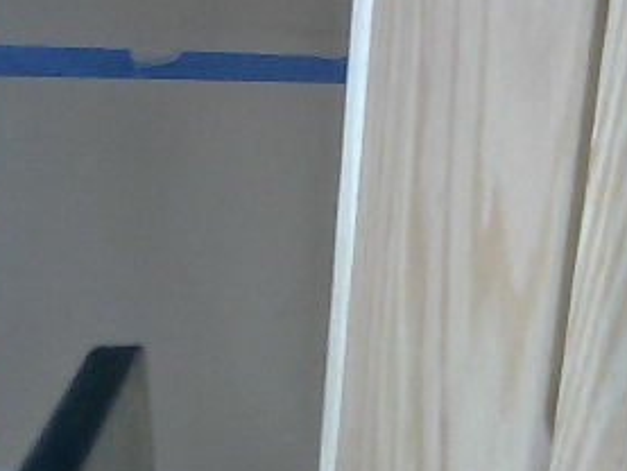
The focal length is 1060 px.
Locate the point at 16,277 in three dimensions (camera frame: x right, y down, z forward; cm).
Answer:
(-9.6, 1.3, 35.5)

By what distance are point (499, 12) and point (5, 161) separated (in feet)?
0.545

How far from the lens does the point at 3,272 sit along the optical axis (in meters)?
0.353

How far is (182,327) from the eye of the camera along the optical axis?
15.00 inches

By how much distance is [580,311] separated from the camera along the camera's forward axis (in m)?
0.238

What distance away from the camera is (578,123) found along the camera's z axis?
0.770ft

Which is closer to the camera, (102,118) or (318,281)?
(102,118)

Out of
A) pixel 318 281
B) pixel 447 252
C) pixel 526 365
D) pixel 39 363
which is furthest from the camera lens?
pixel 318 281

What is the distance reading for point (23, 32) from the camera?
1.084ft

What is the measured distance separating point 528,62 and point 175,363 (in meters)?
0.186

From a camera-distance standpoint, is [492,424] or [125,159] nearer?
[492,424]

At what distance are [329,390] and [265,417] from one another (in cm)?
2.6

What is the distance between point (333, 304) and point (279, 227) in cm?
3.6

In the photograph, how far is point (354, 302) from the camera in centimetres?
37.4

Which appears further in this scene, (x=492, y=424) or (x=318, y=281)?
(x=318, y=281)

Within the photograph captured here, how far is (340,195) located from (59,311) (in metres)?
0.103

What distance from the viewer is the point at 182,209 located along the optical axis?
36.7 cm

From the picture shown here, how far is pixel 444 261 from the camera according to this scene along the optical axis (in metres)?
0.306

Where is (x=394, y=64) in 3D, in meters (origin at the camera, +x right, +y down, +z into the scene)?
(0.026, -0.054, 0.334)

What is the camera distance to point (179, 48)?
349mm

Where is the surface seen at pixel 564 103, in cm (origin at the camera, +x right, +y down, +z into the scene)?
(5.8, -3.0, 23.9)

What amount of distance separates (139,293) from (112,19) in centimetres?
9.4

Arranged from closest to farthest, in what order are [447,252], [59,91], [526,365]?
1. [526,365]
2. [447,252]
3. [59,91]
